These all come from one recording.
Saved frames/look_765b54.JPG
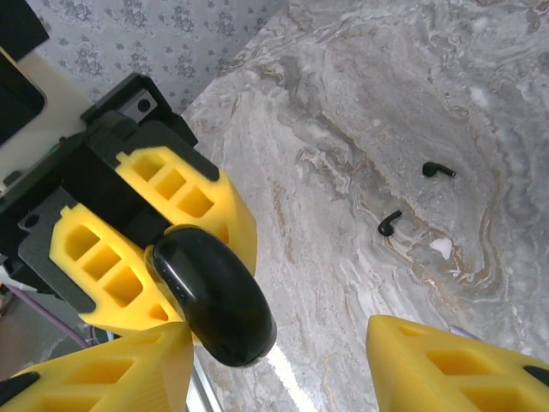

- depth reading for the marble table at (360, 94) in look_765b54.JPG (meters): 0.458
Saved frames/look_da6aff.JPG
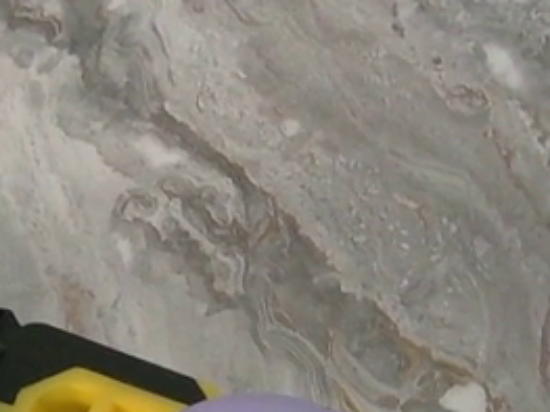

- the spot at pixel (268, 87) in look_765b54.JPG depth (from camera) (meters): 0.563
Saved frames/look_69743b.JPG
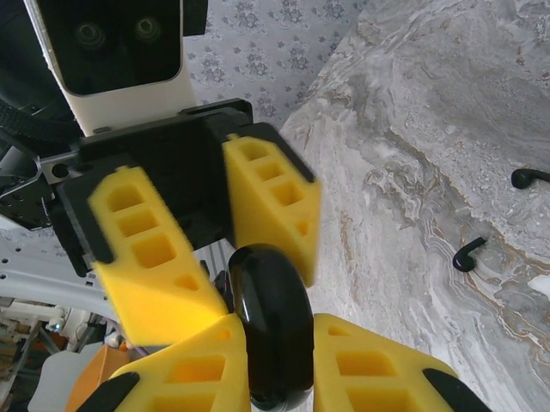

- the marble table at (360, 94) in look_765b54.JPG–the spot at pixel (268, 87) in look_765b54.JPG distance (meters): 0.172
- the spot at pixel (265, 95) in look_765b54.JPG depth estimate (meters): 0.558
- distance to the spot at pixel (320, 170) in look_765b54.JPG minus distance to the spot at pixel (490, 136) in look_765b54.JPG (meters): 0.092
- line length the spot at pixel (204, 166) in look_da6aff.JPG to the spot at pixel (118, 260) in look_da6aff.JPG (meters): 0.073
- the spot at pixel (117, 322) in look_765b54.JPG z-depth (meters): 0.104
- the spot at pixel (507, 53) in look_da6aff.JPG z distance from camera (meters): 0.448
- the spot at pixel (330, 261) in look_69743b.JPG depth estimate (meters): 0.409
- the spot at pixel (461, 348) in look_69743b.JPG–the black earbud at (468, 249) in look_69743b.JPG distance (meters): 0.078
